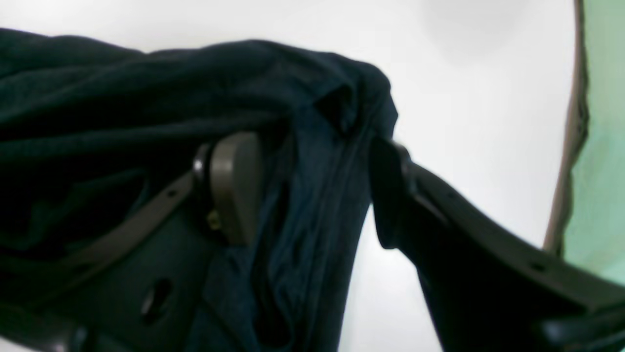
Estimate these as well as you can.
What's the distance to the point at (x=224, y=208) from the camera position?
Maybe 3.1in.

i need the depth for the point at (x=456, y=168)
Looks like 6.7in.

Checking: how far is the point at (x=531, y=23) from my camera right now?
7.2in or so.

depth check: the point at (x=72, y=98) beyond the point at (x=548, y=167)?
no

